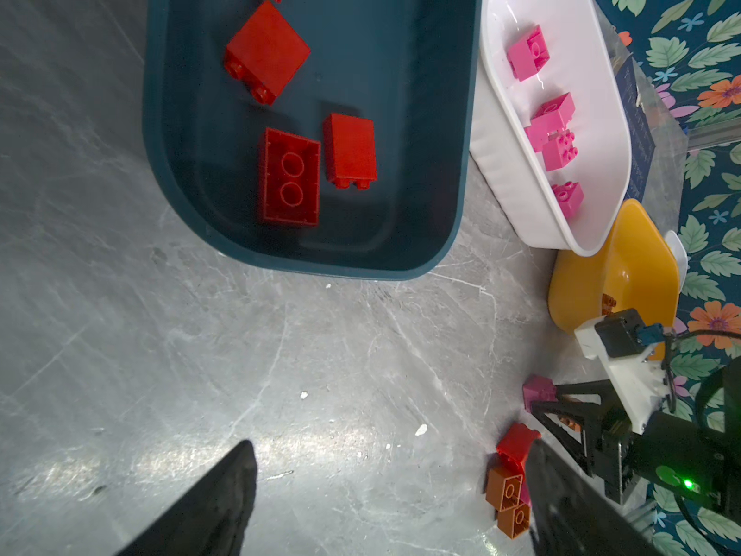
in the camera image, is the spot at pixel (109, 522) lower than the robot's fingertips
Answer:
Yes.
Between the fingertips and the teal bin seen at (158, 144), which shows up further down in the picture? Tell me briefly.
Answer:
The fingertips are further down in the picture.
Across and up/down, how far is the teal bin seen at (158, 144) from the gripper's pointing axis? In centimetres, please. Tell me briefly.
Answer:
It's 9 cm to the left and 8 cm up.
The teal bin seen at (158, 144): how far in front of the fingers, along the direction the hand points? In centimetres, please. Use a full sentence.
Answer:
Only counting the approach direction, the teal bin seen at (158, 144) is forward of the fingertip plane by 6 cm.
